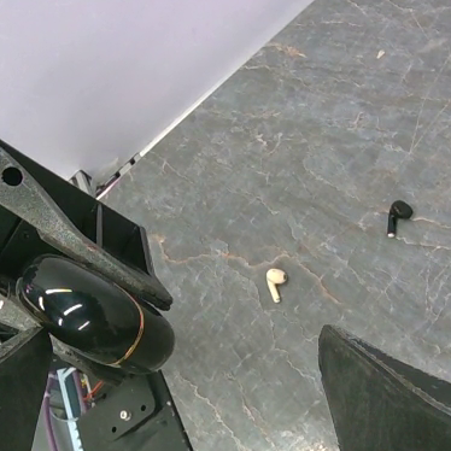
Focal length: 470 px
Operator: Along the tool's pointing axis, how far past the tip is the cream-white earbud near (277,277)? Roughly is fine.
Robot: 20 cm
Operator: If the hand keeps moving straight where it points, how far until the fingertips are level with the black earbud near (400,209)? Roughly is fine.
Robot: 22 cm
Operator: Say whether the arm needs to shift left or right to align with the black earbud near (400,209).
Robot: Right
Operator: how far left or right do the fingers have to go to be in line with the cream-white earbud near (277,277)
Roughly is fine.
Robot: Right by 8 cm
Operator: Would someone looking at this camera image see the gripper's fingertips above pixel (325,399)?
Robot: Yes
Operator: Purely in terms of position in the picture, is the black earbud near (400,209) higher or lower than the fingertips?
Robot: Higher
